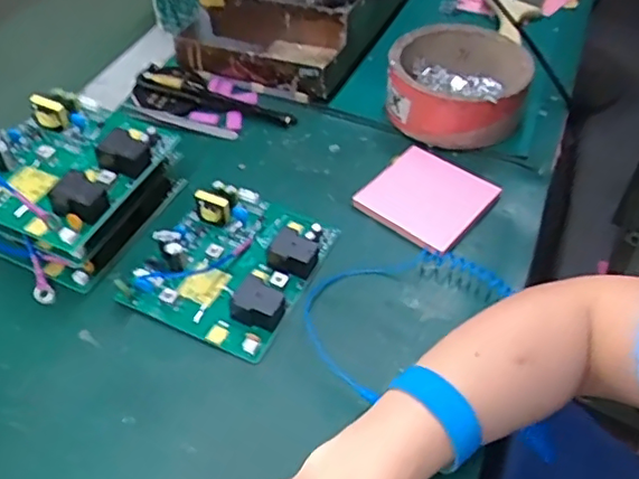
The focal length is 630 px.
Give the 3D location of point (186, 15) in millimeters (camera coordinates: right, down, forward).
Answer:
(-136, -230, 643)

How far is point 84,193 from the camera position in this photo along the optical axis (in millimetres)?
415

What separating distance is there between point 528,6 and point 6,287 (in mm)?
607

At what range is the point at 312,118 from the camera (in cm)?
58.0

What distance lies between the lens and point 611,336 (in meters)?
0.34

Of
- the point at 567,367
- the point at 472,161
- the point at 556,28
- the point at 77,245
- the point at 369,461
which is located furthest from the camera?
the point at 556,28

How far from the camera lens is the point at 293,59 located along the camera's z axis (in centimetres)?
58.4

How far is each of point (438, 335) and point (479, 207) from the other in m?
0.13

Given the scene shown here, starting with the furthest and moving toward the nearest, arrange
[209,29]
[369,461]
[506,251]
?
[209,29]
[506,251]
[369,461]

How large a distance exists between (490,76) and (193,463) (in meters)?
0.43

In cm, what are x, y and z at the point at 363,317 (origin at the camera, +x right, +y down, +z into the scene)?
(3.0, 5.3, 43.0)

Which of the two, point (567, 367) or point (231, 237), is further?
point (231, 237)

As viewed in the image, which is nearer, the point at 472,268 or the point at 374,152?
the point at 472,268

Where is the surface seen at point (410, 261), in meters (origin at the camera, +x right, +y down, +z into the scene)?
(0.067, 0.016, 0.467)

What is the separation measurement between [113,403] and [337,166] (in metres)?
0.26

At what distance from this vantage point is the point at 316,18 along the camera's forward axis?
573 millimetres

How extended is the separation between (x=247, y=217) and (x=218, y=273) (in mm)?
56

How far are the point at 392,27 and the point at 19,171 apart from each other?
37.7 cm

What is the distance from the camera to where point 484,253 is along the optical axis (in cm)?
46.5

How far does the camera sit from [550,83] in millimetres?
597

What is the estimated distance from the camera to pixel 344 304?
434 millimetres

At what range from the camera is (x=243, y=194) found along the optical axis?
19.47 inches

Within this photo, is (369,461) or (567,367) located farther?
(567,367)
